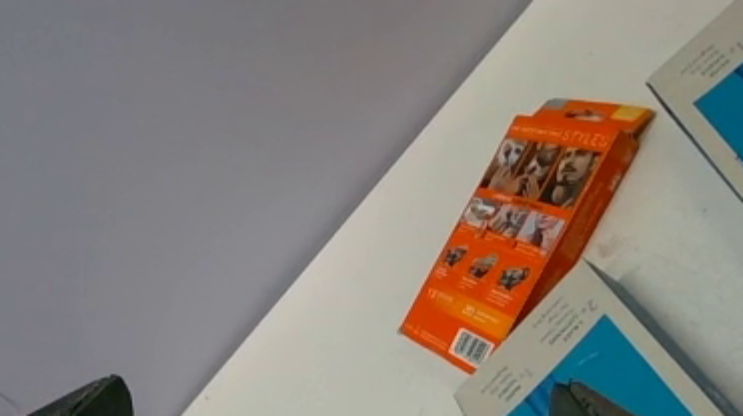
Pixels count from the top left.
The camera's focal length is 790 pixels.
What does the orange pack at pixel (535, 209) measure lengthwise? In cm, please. ~19.6 cm
